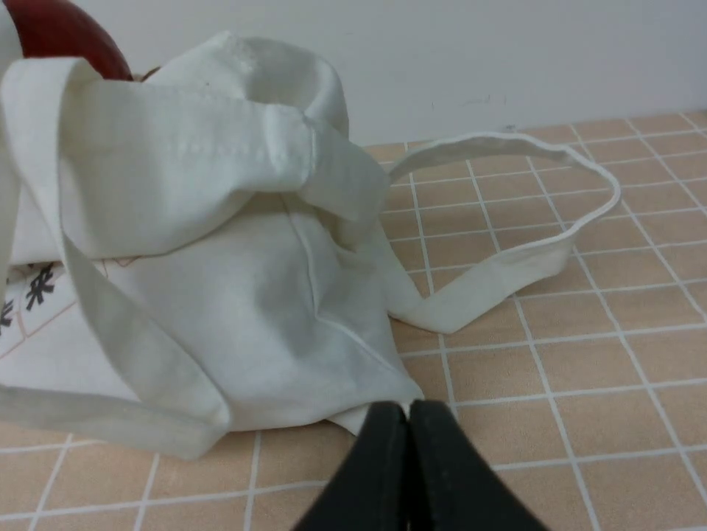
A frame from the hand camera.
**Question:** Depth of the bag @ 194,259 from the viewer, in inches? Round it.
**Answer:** About 10 inches from the camera.

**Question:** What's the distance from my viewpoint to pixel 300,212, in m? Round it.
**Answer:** Maybe 0.29 metres.

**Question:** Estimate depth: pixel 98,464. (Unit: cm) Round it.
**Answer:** Roughly 32 centimetres.

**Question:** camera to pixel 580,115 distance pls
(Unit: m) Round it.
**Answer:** About 0.59 metres.

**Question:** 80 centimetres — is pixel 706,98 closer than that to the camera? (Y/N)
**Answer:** Y

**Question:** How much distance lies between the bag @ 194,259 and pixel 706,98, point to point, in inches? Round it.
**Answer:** 20 inches or so.

